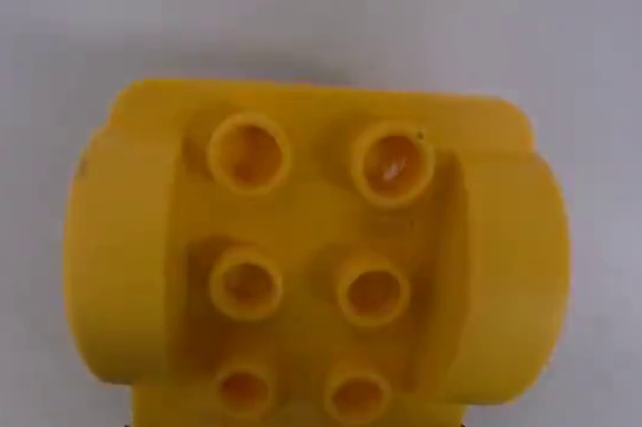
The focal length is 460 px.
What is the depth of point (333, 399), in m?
0.068
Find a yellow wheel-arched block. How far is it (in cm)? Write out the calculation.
Pixel: (304, 230)
Opposite edges: (68, 319), (562, 319)
Size in pixels = 562 - 68 = 494 px
True size ≈ 6.2 cm
Depth = focal length * true size / size in pixels = 460 * 6.2 / 494 = 5.8 cm
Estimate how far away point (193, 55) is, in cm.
8.7
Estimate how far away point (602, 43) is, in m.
0.084
